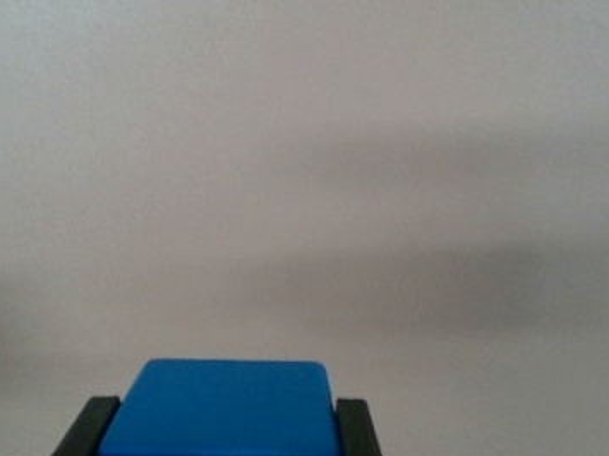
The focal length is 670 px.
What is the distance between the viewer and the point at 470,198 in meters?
0.44

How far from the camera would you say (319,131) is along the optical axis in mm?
424

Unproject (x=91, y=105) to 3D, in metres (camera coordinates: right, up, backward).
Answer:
(-0.136, 0.079, -0.416)

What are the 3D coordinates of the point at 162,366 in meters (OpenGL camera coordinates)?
(-0.035, -0.034, -0.163)

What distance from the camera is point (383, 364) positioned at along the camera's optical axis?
46.7 cm

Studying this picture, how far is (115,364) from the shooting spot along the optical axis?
1.517ft

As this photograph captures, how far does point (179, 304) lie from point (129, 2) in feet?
0.66

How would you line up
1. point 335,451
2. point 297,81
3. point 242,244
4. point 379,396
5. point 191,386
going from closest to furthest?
point 335,451, point 191,386, point 297,81, point 242,244, point 379,396

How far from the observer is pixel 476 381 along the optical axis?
1.549 ft

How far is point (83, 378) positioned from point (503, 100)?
34.0 centimetres

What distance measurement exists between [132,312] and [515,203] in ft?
0.87

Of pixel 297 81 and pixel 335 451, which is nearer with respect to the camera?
pixel 335 451

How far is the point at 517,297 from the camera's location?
456mm

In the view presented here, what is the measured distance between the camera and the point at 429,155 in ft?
1.41

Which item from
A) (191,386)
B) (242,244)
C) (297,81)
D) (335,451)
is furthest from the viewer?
(242,244)

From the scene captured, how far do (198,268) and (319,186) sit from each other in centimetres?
9.9

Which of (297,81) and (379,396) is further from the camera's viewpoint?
(379,396)

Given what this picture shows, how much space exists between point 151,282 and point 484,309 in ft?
0.74

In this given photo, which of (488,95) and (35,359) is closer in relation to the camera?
(488,95)

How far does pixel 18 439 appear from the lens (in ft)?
1.56

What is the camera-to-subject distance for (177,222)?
437 mm

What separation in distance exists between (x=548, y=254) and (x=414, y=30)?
0.569ft

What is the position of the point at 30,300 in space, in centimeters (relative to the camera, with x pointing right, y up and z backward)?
(-18.8, -5.0, -44.9)
